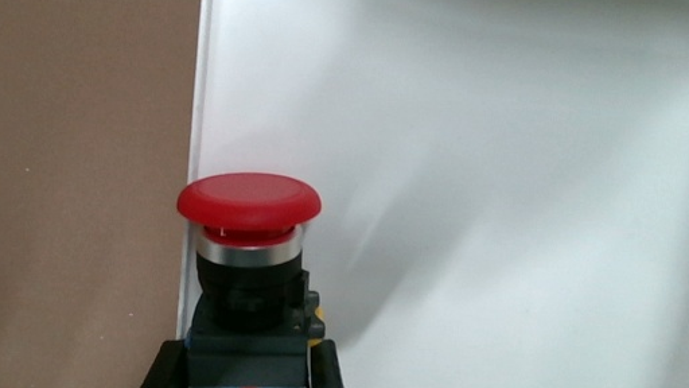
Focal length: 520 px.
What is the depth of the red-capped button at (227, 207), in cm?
15.0
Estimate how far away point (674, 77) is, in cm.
20.4
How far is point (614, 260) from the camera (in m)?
0.222
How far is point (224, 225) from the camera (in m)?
0.141
